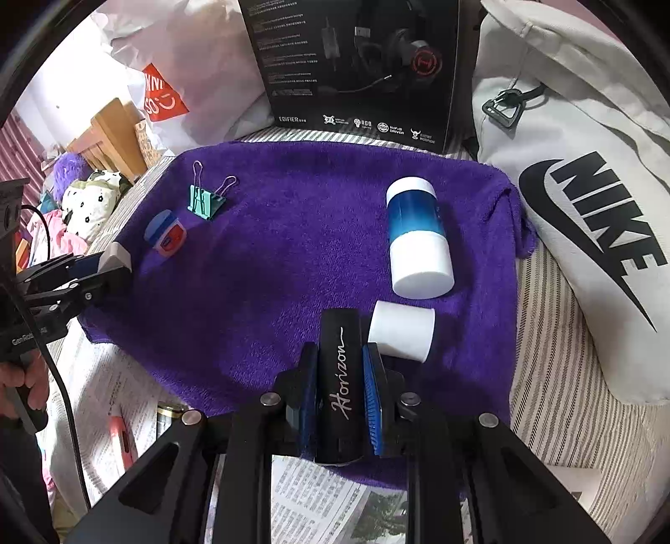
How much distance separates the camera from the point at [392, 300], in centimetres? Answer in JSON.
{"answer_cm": 15.5}

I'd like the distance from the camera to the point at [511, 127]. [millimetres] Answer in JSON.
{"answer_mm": 137}

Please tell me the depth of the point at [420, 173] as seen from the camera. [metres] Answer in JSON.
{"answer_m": 0.176}

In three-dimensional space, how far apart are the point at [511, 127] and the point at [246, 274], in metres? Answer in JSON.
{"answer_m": 0.233}

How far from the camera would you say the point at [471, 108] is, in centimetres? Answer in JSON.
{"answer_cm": 18.4}

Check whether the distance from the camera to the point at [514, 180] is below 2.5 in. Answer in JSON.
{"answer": false}

